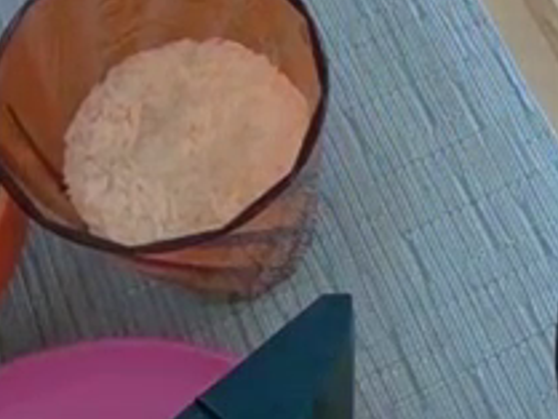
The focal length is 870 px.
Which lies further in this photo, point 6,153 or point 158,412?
point 158,412

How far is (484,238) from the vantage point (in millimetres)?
323

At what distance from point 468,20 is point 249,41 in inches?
5.15

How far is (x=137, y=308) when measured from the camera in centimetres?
33.0

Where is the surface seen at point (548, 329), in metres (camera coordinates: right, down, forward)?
(0.099, 0.044, 0.310)

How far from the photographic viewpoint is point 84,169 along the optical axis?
257 millimetres

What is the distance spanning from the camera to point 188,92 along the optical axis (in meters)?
0.268

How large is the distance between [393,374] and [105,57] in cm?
14.7

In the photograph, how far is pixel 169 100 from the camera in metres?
0.267

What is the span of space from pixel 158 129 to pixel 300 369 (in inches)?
7.55

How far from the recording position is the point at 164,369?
0.301 m

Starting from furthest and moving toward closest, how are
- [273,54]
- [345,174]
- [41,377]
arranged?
[345,174], [41,377], [273,54]

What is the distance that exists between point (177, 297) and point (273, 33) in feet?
0.393

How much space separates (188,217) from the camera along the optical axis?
10.13 inches

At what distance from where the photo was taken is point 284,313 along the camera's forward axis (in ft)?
1.062

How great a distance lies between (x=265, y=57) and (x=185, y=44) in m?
0.025

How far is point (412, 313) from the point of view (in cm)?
31.8

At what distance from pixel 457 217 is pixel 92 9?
0.154 meters

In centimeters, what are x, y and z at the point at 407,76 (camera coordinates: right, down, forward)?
(5.2, -5.4, 34.9)

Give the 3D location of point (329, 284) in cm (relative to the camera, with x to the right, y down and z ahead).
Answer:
(2.0, 2.8, 32.5)

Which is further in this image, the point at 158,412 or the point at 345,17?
the point at 345,17

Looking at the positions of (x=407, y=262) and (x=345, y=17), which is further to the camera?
(x=345, y=17)

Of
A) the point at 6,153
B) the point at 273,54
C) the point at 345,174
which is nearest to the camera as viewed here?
the point at 6,153
